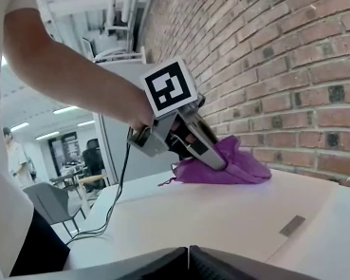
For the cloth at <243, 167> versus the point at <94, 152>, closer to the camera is the cloth at <243, 167>.
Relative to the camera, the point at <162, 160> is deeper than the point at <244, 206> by 947 millimetres.
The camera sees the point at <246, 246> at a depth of 102 millimetres.
